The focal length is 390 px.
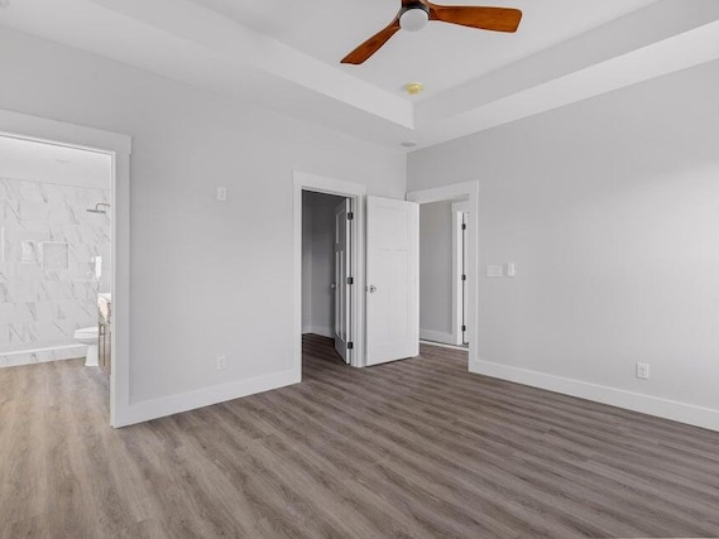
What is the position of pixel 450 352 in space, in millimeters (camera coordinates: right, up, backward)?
(1258, -1159, -5415)

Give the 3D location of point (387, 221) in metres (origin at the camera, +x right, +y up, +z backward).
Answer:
(0.34, 0.59, -4.77)

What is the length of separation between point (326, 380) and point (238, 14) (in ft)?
10.8

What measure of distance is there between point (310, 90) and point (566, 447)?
11.0 feet

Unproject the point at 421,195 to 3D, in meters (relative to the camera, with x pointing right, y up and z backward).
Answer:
(0.79, 0.95, -4.98)

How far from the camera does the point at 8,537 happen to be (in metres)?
1.68

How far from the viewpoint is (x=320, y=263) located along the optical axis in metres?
7.00

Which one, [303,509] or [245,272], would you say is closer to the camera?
[303,509]

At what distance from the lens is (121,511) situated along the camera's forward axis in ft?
6.16

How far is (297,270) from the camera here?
13.1 feet

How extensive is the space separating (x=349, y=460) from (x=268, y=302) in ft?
5.98

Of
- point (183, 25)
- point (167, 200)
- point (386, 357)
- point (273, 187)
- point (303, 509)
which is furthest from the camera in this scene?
point (386, 357)

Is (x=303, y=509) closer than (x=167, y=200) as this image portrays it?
Yes

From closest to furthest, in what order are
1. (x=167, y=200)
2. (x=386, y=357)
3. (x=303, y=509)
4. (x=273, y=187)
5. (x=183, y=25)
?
(x=303, y=509)
(x=183, y=25)
(x=167, y=200)
(x=273, y=187)
(x=386, y=357)

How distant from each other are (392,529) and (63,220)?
581 cm

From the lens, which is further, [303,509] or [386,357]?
[386,357]

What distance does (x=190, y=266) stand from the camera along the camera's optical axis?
3234 millimetres

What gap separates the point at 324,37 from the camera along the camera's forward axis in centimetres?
303

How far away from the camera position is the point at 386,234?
476 cm

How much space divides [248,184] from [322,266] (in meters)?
3.42

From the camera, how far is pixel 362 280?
4.63 meters

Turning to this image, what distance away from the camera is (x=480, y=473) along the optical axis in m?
2.25

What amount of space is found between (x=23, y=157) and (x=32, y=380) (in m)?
2.57
